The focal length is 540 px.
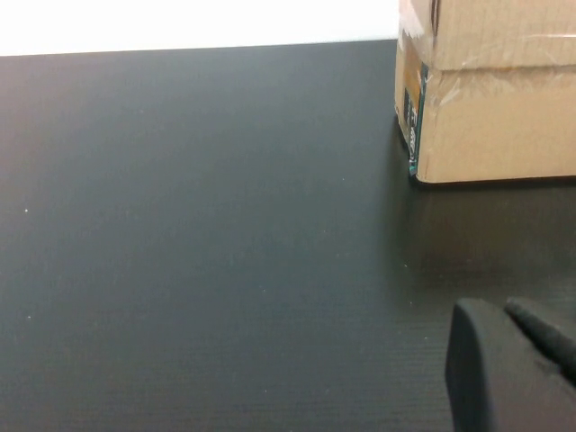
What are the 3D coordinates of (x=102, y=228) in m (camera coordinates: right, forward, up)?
(-0.111, 0.332, 0.000)

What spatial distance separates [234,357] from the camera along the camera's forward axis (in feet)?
0.836

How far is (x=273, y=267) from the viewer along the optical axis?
0.298 metres

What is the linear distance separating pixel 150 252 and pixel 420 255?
0.498 ft

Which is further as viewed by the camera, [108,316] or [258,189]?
[258,189]

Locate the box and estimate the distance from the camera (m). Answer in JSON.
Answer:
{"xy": [490, 100], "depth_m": 0.304}

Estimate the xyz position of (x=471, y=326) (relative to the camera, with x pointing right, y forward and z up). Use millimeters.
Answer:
(33, 99, -18)

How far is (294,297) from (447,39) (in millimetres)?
153

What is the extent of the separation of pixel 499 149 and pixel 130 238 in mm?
225

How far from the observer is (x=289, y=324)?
0.268m

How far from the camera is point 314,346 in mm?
258

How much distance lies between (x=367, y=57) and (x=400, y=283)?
280mm

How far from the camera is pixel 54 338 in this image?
0.886 feet

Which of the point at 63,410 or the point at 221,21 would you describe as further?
the point at 221,21

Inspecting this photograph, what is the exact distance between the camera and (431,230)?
0.314 meters

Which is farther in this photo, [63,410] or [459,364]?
[63,410]

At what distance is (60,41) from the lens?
0.556m

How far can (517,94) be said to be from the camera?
0.990 feet
